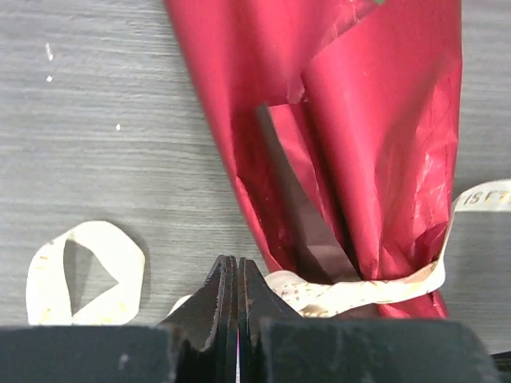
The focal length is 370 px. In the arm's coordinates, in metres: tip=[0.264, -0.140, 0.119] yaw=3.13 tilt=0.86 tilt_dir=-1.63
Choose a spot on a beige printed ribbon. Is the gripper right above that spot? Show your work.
Beige printed ribbon: at (116, 306)
Where the gripper would land: (229, 248)
Gap right in the image ≈ -0.080 m
Gap up in the image ≈ -0.041 m
Image right, in the arm's axes = (cos(yaw), sin(yaw)) = (cos(3.13), sin(3.13)) = (-1.000, 0.012)
Image up, in the arm's axes = (-sin(yaw), cos(yaw)) = (-0.012, -1.000)
Move = gap right × image right + gap up × image up = -0.080 × (-1.000, 0.012) + (-0.041) × (-0.012, -1.000) = (0.080, 0.040) m
Target = tip + move = (0.264, -0.140) + (0.080, 0.040) = (0.344, -0.100) m
Length of the move = √(0.080² + 0.040²) = 0.089 m
Lined up (within 0.02 m)? 0.089 ≥ 0.02, so no
